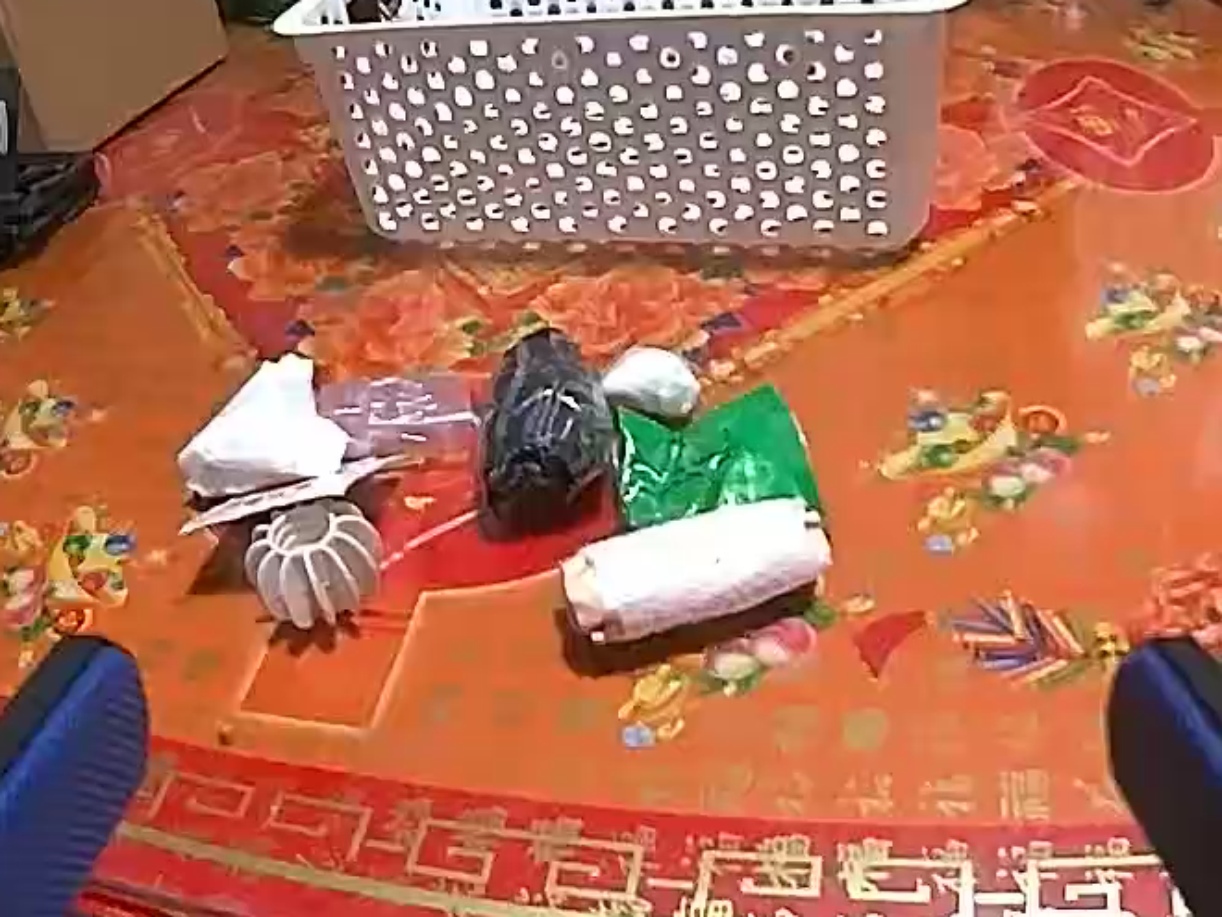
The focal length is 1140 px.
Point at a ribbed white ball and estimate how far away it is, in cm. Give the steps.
Position in the image: (311, 556)
Opposite edges: (289, 510), (344, 621)
Size in pixels = √((344 - 289)² + (621 - 510)²) = 124 px
Physical size ≈ 4.0 cm
Depth = focal length × physical size / size in pixels = 1140 × 4.0 / 124 = 36.8 cm
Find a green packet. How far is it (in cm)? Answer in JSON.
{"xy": [710, 458], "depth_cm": 38.7}
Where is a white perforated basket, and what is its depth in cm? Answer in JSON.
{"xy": [641, 93], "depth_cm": 46.4}
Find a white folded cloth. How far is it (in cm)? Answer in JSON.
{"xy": [263, 438], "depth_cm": 39.6}
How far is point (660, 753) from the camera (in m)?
0.307
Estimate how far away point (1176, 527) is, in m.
0.347
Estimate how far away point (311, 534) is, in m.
0.345
